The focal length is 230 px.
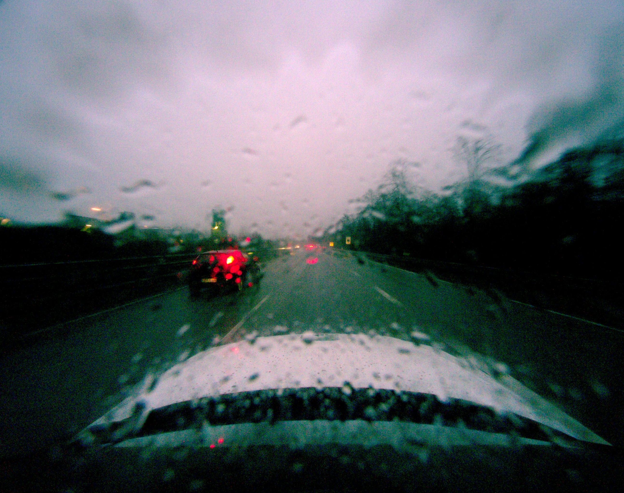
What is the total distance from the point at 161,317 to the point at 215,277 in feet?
4.83

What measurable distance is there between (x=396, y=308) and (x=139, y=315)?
6136 millimetres

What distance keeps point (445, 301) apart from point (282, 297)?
15.1ft

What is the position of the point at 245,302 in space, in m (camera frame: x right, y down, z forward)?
(-1.91, 1.53, 6.28)

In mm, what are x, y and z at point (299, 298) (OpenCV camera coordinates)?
(-511, 1545, 6879)

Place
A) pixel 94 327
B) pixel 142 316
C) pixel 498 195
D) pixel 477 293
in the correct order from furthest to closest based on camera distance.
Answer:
1. pixel 498 195
2. pixel 477 293
3. pixel 142 316
4. pixel 94 327

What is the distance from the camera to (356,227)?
6130 cm

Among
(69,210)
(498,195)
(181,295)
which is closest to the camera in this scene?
(181,295)

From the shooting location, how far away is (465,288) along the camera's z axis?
8.56 metres

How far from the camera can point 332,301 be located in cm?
657

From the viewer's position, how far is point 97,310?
224 inches

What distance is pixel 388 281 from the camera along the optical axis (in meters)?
10.1

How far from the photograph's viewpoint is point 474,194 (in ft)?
135

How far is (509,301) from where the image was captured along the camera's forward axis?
21.5 ft

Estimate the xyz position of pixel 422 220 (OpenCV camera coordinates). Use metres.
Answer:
(13.90, -3.24, 30.70)

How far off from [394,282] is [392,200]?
24813mm

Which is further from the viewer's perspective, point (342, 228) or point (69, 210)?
point (342, 228)

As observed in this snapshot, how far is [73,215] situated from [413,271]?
31.6 m

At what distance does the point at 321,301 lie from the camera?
6.53m

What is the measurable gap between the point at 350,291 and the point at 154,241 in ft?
99.7

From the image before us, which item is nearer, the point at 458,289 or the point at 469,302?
the point at 469,302

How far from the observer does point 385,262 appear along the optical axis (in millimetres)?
21604

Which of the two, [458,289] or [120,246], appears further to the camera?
[120,246]
